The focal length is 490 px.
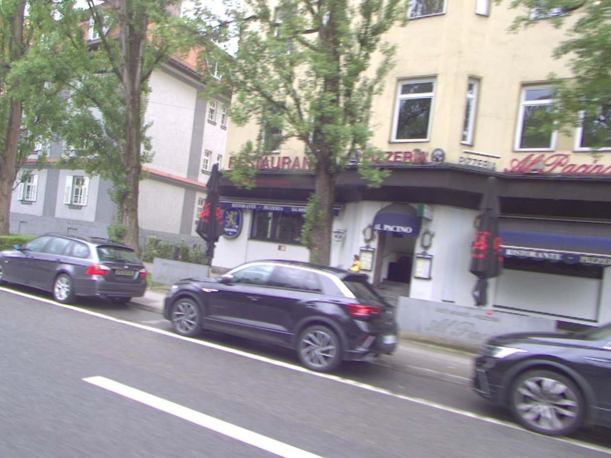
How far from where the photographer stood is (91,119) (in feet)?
53.6

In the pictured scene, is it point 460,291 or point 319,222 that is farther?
point 460,291

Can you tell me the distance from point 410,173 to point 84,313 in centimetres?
1108

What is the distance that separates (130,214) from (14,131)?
9.18 meters

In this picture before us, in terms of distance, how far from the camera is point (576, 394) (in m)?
5.53

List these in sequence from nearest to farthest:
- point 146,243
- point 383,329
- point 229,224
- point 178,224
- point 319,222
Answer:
point 383,329 → point 319,222 → point 229,224 → point 146,243 → point 178,224

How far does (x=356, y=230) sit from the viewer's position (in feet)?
61.3

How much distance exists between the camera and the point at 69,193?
2958cm

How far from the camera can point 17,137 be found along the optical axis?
21.4 meters

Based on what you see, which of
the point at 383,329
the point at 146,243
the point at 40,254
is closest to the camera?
the point at 383,329

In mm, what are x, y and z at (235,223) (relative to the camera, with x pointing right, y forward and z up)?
(-3286, 22721, 247)

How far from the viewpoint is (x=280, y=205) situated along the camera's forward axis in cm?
2137

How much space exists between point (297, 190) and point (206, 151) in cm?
1532

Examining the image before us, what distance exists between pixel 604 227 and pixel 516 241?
270cm

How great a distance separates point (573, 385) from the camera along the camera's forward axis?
5655 mm

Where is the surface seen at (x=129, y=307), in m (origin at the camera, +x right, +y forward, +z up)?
(-3.98, 10.66, -1.72)

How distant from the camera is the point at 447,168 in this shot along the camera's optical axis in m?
15.7

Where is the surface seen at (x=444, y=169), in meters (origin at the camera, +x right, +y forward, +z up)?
(4.31, 15.81, 1.77)

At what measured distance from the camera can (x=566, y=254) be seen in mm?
14092

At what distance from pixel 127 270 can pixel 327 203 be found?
555 centimetres

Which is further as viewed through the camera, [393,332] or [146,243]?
[146,243]

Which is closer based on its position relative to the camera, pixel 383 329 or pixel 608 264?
pixel 383 329

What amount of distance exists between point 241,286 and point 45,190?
2850 cm
